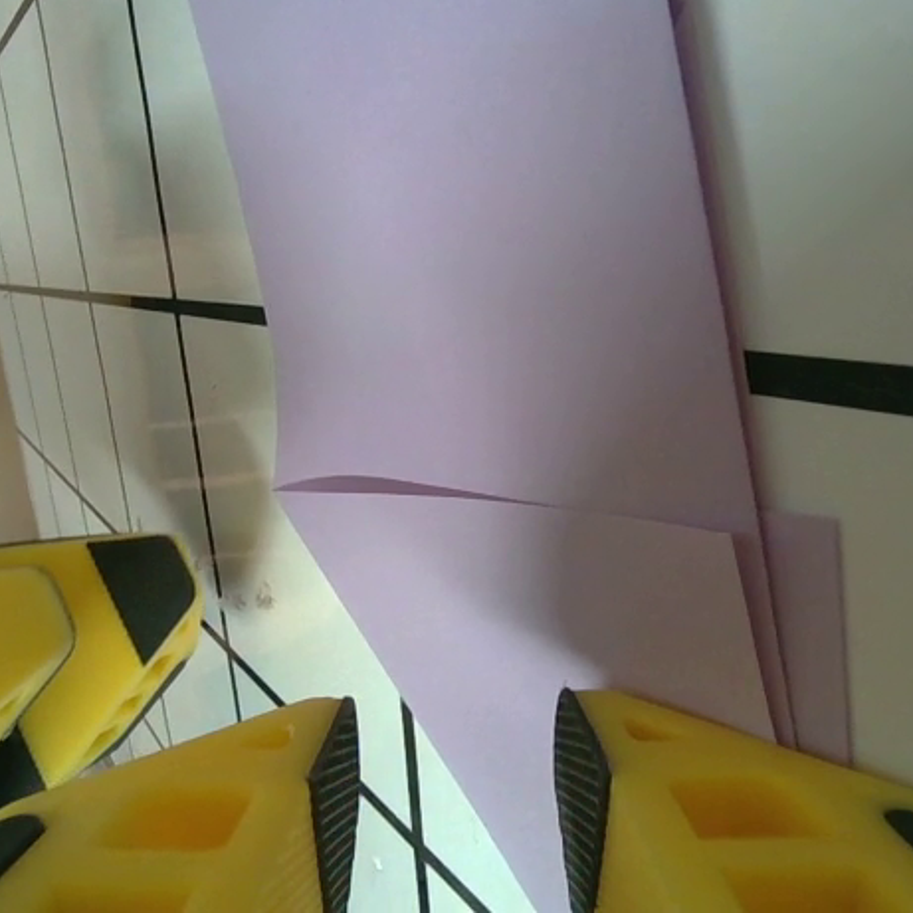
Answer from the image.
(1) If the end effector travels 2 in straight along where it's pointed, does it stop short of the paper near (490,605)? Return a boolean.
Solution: False
